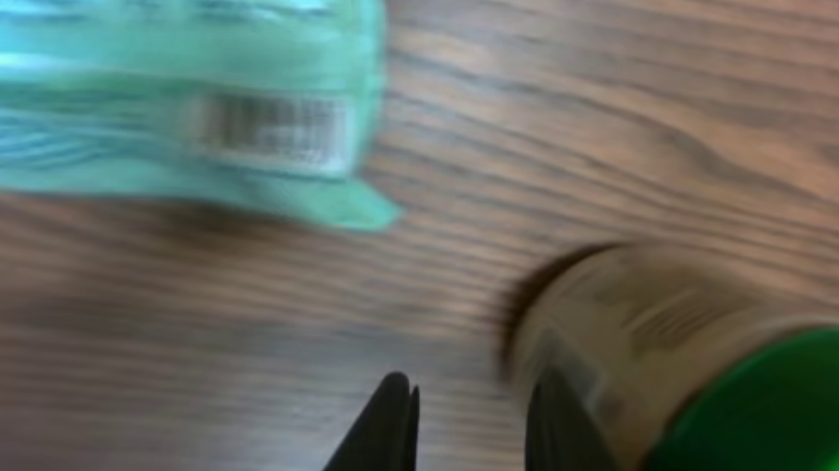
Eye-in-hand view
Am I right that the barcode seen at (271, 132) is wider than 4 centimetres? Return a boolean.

false

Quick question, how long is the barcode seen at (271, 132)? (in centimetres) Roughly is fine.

Around 3 centimetres long.

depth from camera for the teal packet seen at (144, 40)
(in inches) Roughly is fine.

Somewhere near 4 inches.

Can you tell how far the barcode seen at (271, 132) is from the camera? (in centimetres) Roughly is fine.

Somewhere near 12 centimetres.

